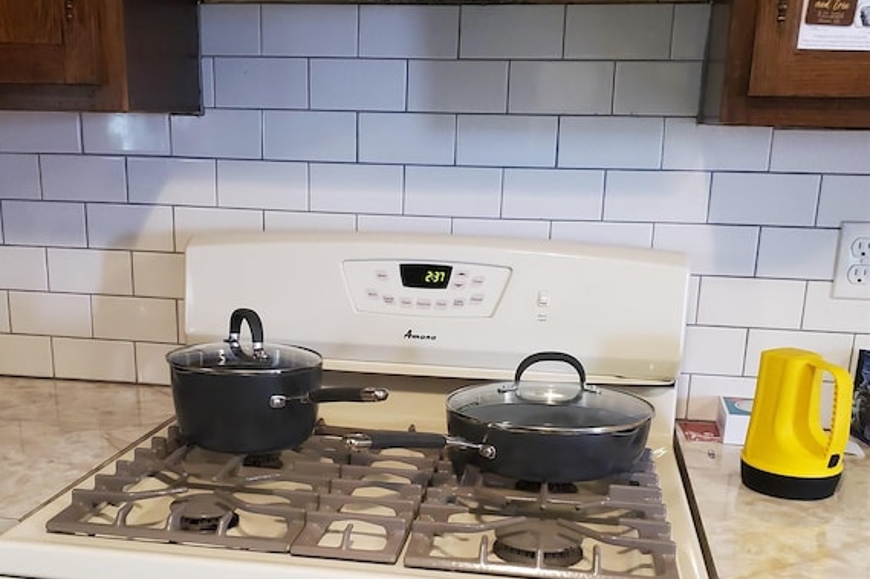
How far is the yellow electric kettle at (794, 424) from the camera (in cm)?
128.9
